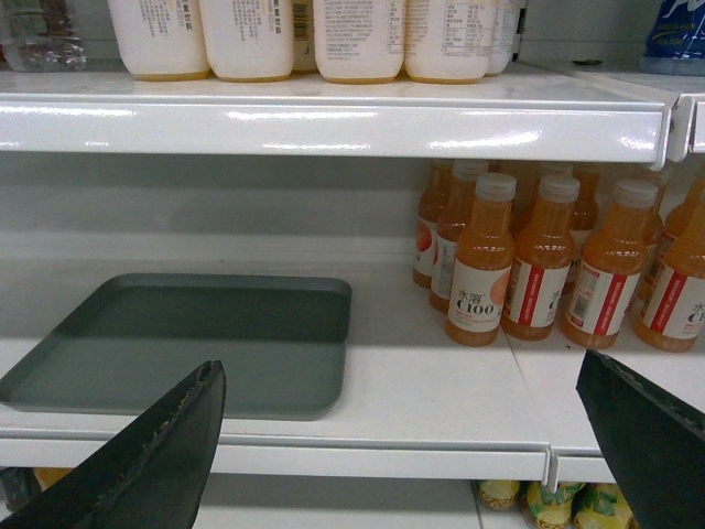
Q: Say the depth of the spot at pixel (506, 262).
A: 475 millimetres.
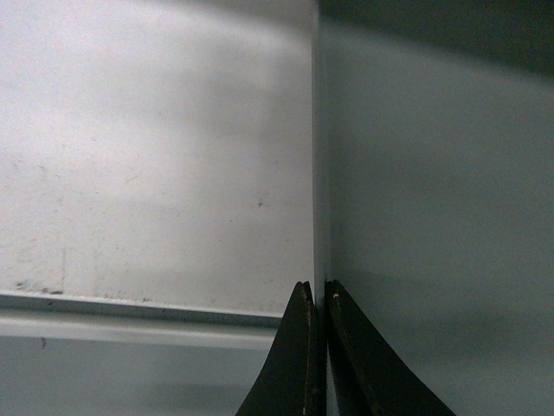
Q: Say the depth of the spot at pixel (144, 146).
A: 156 millimetres.
